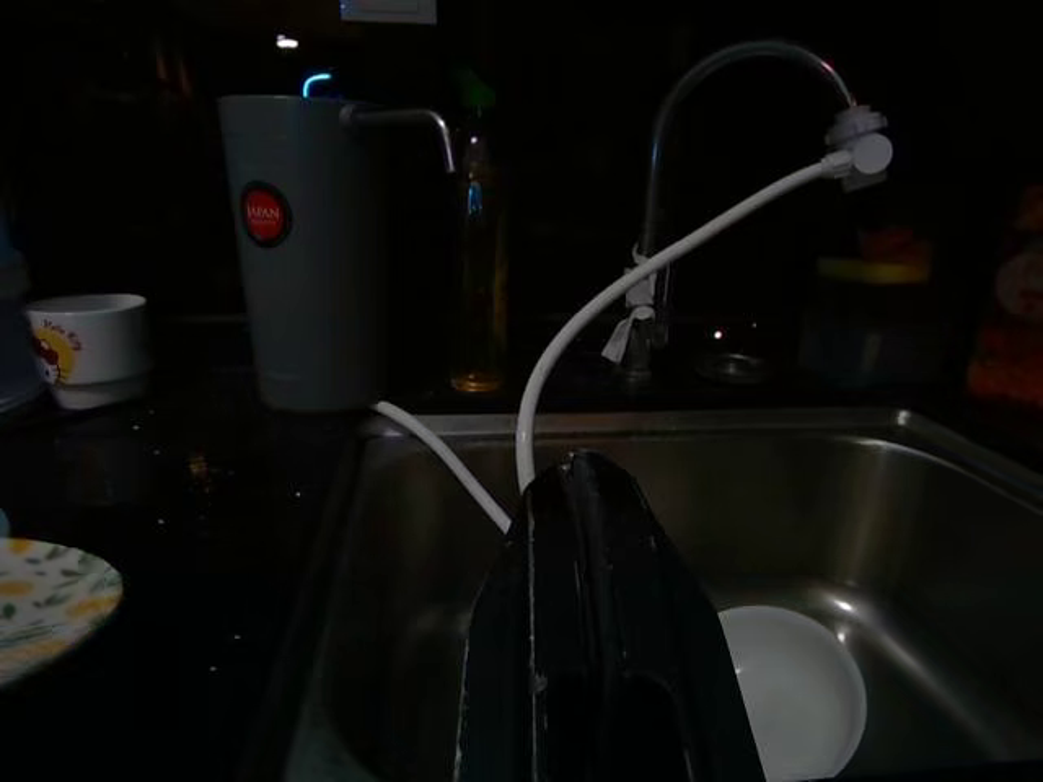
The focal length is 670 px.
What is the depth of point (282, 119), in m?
0.46
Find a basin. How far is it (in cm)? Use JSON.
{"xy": [871, 522], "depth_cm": 59.9}
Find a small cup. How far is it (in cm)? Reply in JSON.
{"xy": [88, 338], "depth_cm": 51.1}
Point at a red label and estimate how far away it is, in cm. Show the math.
Position in the image: (266, 210)
Edge pixels: (264, 185), (269, 247)
Span in the image = √((269 - 264)² + (247 - 185)²) = 62 px
Physical span ≈ 4.4 cm
Distance = focal length × physical span / span in the image = 670 × 4.4 / 62 = 47.5 cm
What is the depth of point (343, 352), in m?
0.53
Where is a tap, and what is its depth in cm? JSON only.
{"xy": [649, 333], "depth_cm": 59.3}
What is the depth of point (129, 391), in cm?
54.7
